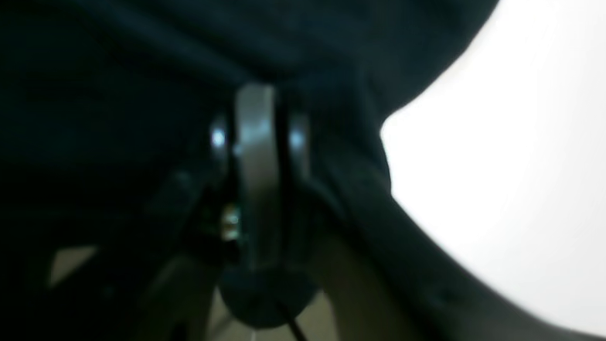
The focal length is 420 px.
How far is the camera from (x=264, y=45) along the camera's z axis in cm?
13.2

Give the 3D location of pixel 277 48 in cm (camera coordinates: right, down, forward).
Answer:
(-0.9, -3.9, 13.3)

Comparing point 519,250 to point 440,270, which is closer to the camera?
point 440,270

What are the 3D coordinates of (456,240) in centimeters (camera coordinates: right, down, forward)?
(6.4, 2.9, 18.4)

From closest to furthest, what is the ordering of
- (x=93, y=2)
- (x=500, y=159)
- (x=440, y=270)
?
(x=440, y=270) < (x=93, y=2) < (x=500, y=159)

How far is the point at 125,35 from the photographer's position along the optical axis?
11.9 cm

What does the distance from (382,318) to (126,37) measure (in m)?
0.104

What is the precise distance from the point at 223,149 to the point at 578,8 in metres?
0.167

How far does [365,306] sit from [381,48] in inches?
3.90

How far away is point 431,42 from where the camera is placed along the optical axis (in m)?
0.151

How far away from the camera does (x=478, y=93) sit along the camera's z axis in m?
0.172

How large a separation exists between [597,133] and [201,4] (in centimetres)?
18.1

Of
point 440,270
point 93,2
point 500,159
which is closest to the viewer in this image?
point 440,270

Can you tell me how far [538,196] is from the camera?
0.195 m

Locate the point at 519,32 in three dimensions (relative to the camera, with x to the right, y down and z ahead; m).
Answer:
(0.085, -0.055, 0.170)

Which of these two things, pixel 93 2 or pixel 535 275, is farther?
pixel 535 275

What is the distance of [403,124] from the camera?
0.539ft

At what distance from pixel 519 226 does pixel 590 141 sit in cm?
5.0

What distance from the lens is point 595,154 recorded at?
0.200 metres

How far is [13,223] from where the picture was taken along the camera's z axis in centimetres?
12.5

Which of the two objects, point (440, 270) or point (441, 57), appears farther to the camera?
point (441, 57)

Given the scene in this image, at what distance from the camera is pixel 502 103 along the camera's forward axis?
176mm
